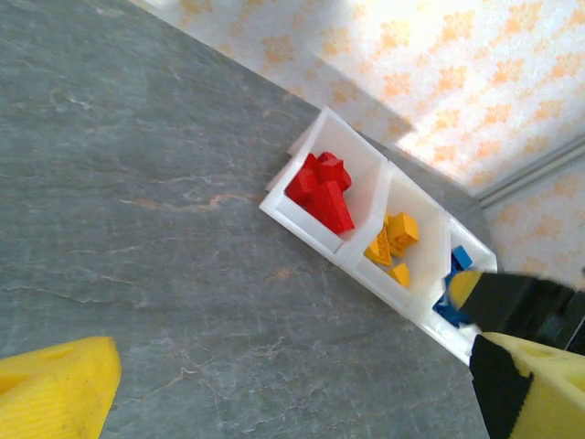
Can you tell how far the surface at x=151, y=22 is from the camera? Roughly is fine.
49cm
please estimate depth for the surface at x=224, y=414
Roughly is fine.
30cm
What depth does the camera see the surface at x=144, y=225 at? Roughly is fine.
34cm
Depth-wise, which is further back, the surface at x=488, y=206 or the surface at x=368, y=213?
The surface at x=488, y=206
In this picture, how far from the camera is the surface at x=78, y=313? Roughly is fine.
28cm
Is the surface at x=37, y=111 less than 70cm from the camera?
Yes
What distance is there between the surface at x=78, y=313 and the surface at x=37, y=111? Roughly is fine.
20cm
